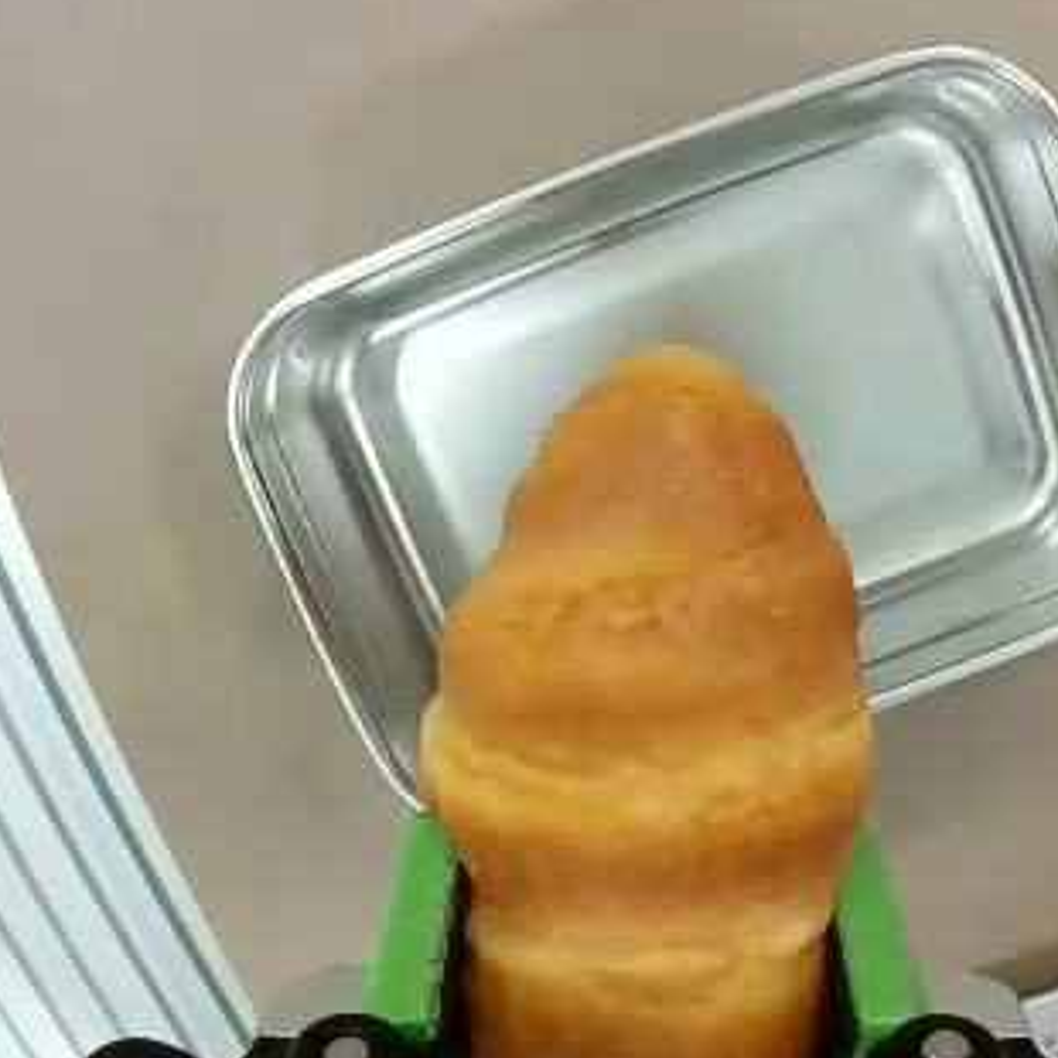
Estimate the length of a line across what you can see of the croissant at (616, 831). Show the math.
True span: about 4.1 cm
Edge pixels: (445, 831), (854, 831)
Span in pixels = 854 - 445 = 409 px
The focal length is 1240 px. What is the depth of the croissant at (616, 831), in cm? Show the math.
Depth = focal length * true span / span in pixels = 1240 * 4.1 / 409 = 12.4 cm
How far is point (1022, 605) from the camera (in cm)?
26.9
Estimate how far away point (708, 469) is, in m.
0.12
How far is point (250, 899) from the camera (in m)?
0.33
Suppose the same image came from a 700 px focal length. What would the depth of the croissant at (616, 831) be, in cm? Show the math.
Depth = focal length * true span / span in pixels = 700 * 4.1 / 409 = 7.0 cm
